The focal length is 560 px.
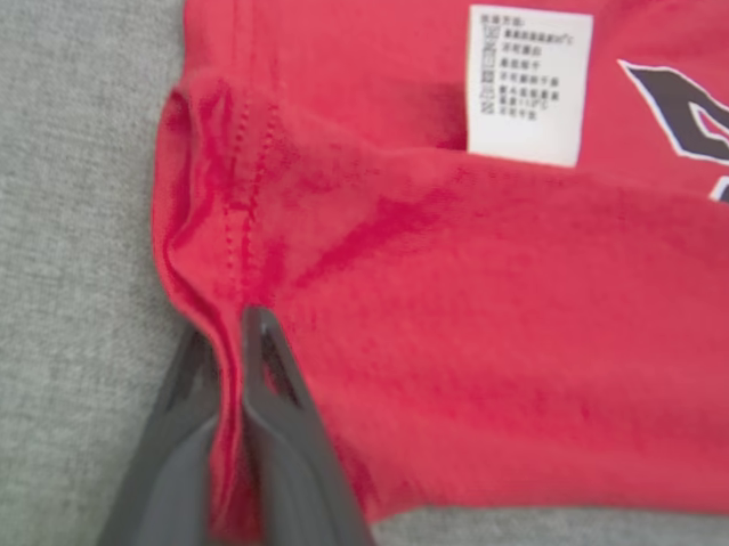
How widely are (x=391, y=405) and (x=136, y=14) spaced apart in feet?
0.344

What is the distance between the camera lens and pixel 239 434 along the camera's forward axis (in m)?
0.076

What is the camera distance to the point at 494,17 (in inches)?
5.17

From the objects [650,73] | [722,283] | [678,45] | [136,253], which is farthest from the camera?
[678,45]

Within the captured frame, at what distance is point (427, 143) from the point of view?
5.42 inches

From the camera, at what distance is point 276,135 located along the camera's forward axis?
0.106 m

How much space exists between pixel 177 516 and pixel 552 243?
0.096m

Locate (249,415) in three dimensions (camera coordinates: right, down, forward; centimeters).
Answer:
(-1.6, 2.0, 7.5)

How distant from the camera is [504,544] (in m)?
0.096

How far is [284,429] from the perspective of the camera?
0.243 ft

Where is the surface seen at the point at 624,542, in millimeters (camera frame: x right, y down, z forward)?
(45, 47, 106)

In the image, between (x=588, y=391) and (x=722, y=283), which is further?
(x=722, y=283)

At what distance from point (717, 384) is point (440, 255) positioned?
0.200 feet

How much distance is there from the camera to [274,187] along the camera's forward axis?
106 millimetres

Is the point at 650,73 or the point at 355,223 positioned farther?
the point at 650,73

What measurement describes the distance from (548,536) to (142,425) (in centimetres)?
7.0

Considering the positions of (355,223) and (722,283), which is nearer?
(355,223)

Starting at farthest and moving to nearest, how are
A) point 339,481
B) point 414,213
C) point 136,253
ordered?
point 414,213 > point 136,253 > point 339,481

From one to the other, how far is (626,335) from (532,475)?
0.128 ft

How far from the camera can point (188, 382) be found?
81 mm

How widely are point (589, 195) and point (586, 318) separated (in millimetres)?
28

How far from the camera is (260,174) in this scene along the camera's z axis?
0.105 meters

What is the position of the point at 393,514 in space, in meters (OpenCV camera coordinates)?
(0.004, 0.039, 0.091)
